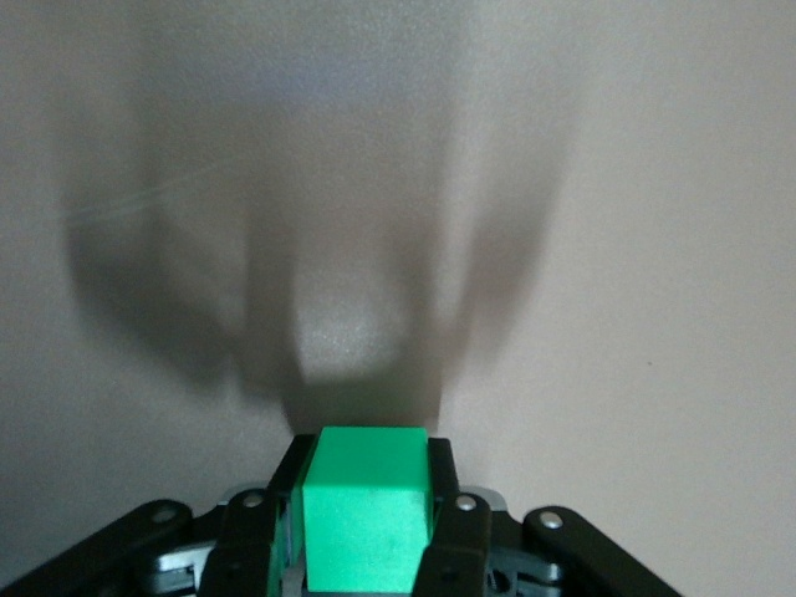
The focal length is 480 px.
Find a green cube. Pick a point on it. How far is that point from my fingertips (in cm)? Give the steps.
Where the fingertips would meet: at (371, 486), depth ≈ 16.4 cm
Green cube: at (368, 479), depth ≈ 12.9 cm
Ahead = object depth - fingertip depth = 12.9 - 16.4 = -3.5 cm
Right of the fingertips ≈ 0.1 cm
Down from the fingertips ≈ -1.5 cm
Straight-line distance = √(ahead² + right² + down²) = √((-3.5)² + 0.1² + (-1.5)²) = 3.8 cm
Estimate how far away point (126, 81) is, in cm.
12.1
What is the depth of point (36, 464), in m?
0.162
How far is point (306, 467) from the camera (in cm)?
14.1
